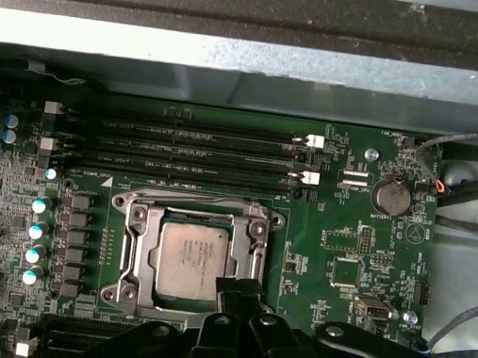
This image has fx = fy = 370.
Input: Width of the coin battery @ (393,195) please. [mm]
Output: about 23 mm
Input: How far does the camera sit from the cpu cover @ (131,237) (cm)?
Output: about 21.6 cm
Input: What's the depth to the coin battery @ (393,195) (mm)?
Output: about 218 mm
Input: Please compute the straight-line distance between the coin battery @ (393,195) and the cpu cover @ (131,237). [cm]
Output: about 15.5 cm
